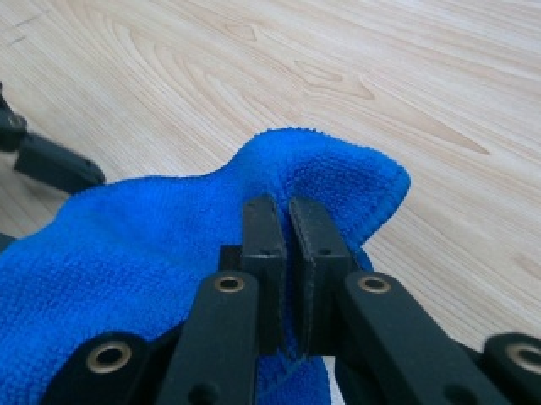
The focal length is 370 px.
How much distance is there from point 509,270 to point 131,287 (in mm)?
164

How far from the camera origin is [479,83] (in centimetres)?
24.1

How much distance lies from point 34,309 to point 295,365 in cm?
6.6

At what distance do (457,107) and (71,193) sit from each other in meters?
0.227

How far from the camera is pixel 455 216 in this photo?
7.34 inches

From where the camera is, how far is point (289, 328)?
91 mm

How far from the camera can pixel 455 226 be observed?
0.183 meters

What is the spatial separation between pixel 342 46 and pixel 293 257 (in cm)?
21.9

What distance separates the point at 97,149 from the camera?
21.2 cm

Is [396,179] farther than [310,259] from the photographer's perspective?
Yes

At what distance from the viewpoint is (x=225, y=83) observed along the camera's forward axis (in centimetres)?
24.3

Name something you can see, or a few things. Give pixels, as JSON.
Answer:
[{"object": "cloth", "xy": [146, 253]}]

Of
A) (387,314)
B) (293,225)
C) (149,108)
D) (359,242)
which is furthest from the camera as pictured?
(149,108)

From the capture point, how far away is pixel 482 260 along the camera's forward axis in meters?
0.174

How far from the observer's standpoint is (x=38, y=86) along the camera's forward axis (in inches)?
9.62

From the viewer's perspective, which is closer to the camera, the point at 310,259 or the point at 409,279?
the point at 310,259

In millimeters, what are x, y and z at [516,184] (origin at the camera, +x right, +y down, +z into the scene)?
(127, -9, 197)

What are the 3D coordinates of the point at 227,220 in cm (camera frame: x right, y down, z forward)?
(-1.4, 0.6, 11.6)
